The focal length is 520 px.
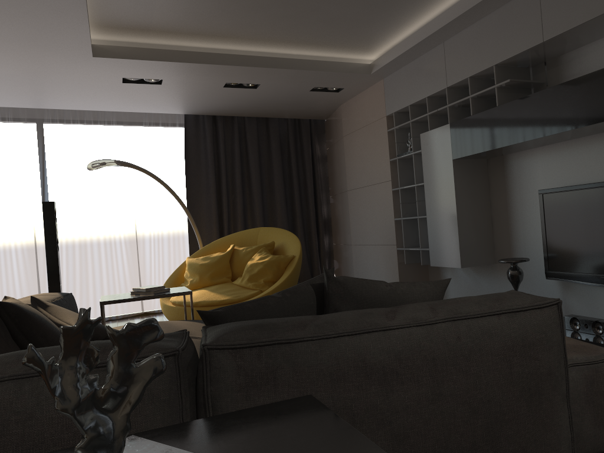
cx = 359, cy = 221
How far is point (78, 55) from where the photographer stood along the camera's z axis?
4.23 metres

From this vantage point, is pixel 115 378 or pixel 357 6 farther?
pixel 357 6

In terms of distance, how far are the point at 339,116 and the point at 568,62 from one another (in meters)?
3.45

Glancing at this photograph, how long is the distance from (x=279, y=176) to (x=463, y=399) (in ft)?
19.9

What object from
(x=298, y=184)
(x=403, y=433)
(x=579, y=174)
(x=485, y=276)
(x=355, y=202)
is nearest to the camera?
(x=403, y=433)

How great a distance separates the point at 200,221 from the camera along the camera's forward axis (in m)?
6.71

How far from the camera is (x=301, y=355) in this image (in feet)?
4.35

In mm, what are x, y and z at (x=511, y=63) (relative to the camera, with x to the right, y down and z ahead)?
(1178, -1218, 4000)

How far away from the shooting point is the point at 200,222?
6.71 metres

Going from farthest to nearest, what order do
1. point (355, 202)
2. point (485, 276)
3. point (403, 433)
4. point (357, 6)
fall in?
point (355, 202), point (485, 276), point (357, 6), point (403, 433)

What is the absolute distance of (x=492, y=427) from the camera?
141 centimetres

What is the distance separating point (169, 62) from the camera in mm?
4578

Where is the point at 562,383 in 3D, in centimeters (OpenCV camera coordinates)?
(60, 47, 152)

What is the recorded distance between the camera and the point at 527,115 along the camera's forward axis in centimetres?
373

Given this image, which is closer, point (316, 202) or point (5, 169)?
point (5, 169)

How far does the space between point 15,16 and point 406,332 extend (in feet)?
11.7

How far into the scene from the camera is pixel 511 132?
389cm

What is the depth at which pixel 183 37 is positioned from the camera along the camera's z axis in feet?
14.8

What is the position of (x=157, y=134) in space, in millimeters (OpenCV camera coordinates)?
(-2661, -1142, 6843)

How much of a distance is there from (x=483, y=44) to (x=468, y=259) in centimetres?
181

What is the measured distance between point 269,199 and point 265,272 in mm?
2517

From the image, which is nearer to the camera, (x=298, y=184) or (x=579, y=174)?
(x=579, y=174)

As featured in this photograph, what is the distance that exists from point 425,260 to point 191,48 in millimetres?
2977
